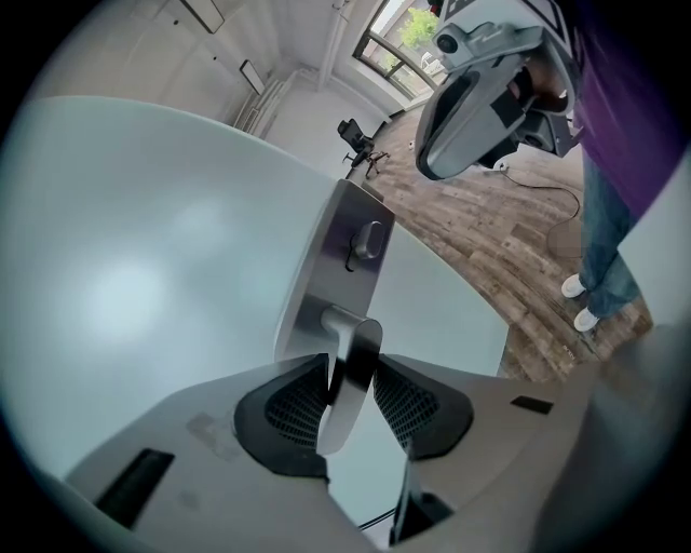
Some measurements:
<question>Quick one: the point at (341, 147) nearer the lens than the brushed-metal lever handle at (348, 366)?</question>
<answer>nope</answer>
